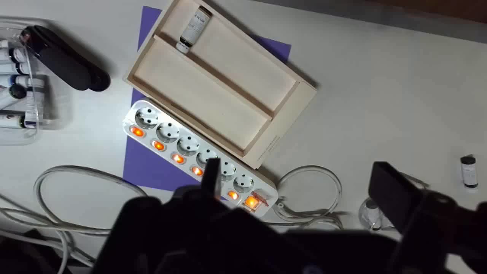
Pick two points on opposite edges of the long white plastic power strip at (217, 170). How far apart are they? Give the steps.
Actual size ≈ 31.3 cm
Edges: (129, 111), (271, 206)
Apparent size = √((271 − 129)² + (206 − 111)²) = 171 px
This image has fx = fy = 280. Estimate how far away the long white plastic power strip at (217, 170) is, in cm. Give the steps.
Depth = focal length × actual size / apparent size = 280 × 31.3 / 171 = 51.3 cm
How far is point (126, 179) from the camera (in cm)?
55.3
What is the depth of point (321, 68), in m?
0.510
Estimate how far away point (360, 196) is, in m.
0.601
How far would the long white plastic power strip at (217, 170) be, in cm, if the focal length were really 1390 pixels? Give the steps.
Depth = focal length × actual size / apparent size = 1390 × 31.3 / 171 = 254.4 cm
